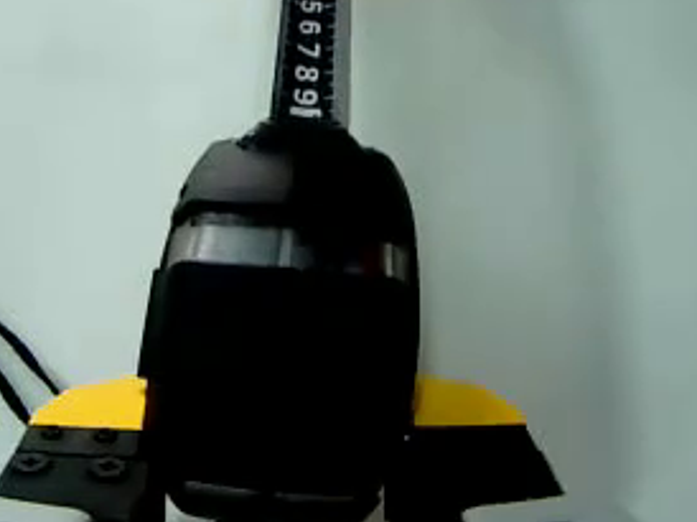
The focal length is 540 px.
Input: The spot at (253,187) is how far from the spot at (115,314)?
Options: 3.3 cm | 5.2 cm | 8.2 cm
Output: 8.2 cm
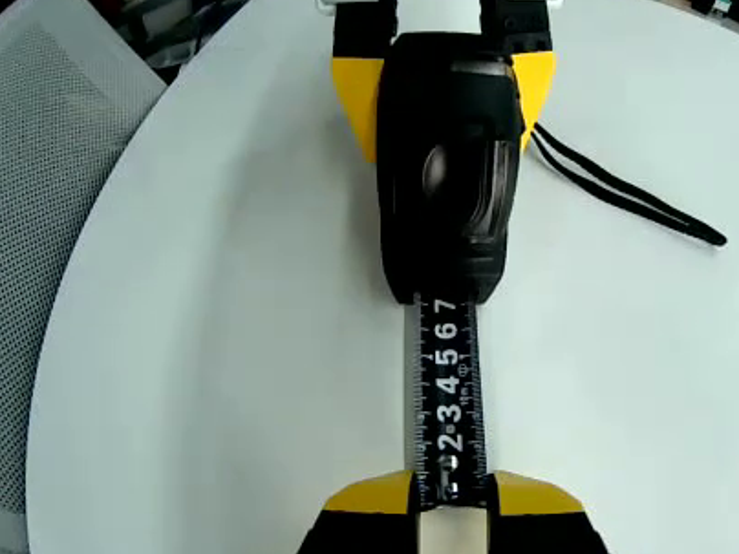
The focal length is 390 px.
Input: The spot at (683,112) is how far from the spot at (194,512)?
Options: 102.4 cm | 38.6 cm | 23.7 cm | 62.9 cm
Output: 38.6 cm
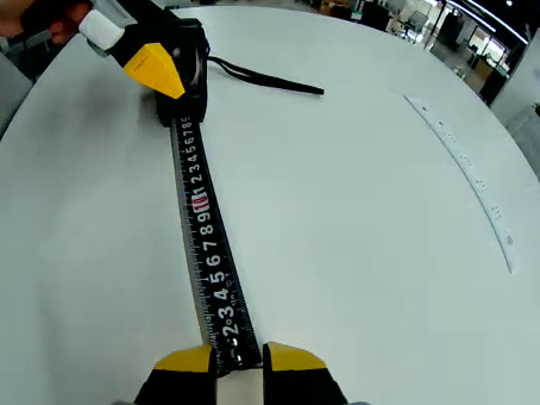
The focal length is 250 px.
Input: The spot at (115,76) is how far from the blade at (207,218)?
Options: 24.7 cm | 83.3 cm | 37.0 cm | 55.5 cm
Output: 24.7 cm
